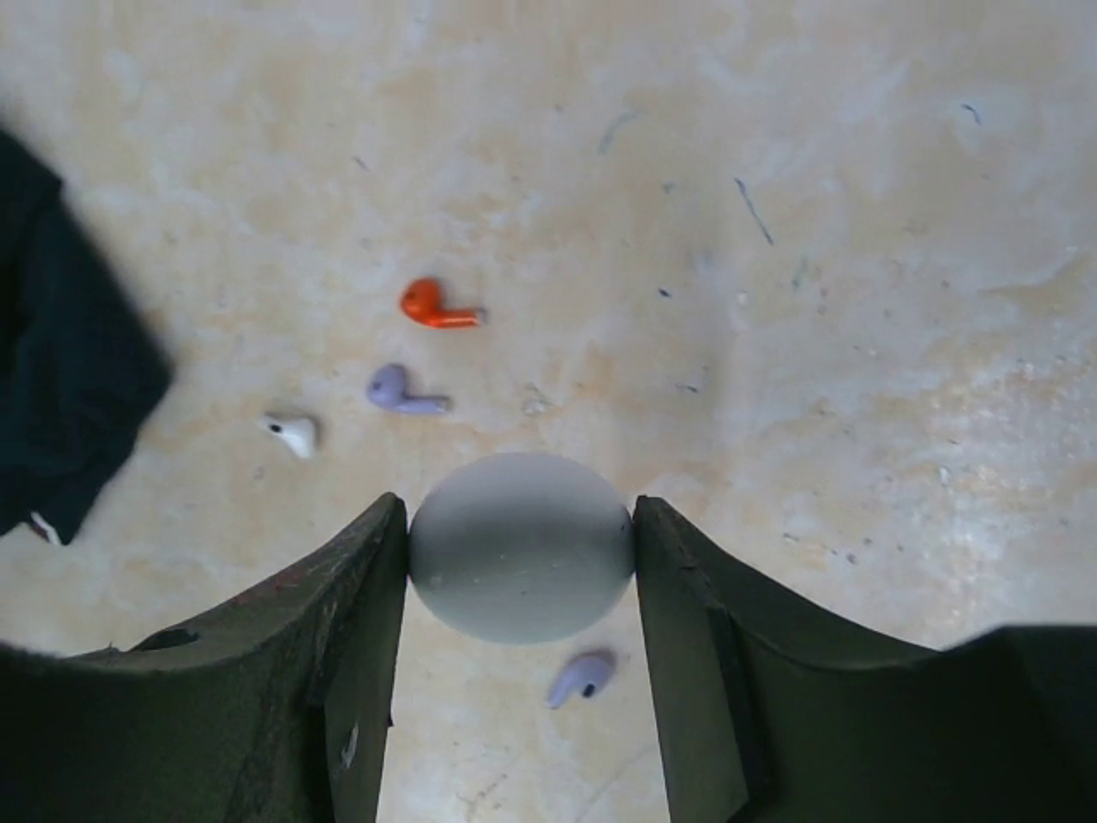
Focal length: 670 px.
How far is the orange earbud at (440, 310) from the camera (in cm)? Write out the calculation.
Physical size ≈ 2.7 cm
Edge pixels: (406, 288), (465, 327)
Apparent size = √((465 - 406)² + (327 - 288)²) = 71 px
Distance from the camera = focal length × physical size / apparent size = 670 × 2.7 / 71 = 25.5 cm
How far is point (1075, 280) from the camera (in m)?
0.19
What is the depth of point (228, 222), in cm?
29.0
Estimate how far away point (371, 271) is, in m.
0.27
